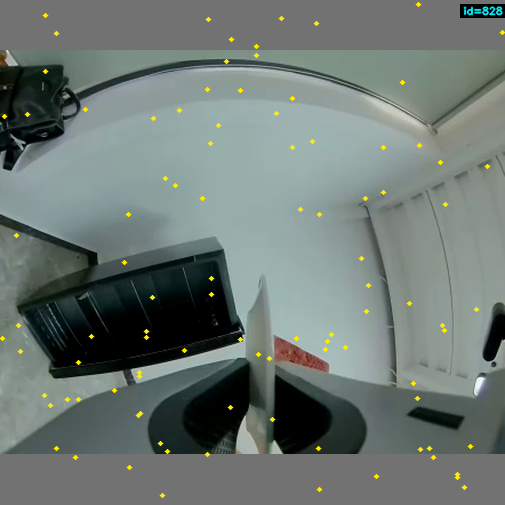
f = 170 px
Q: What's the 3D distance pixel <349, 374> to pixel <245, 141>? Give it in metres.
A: 2.15
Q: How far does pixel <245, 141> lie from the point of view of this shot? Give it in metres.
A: 0.63
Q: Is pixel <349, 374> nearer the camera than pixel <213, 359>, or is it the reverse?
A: pixel <213, 359>
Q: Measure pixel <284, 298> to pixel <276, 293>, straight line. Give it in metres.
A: 0.09
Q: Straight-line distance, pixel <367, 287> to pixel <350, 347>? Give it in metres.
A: 0.66
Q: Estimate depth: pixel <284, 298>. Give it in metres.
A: 1.41
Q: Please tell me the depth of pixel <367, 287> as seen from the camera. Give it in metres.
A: 1.60
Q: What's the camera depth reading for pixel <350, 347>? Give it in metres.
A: 1.46
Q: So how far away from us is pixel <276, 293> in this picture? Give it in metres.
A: 1.41
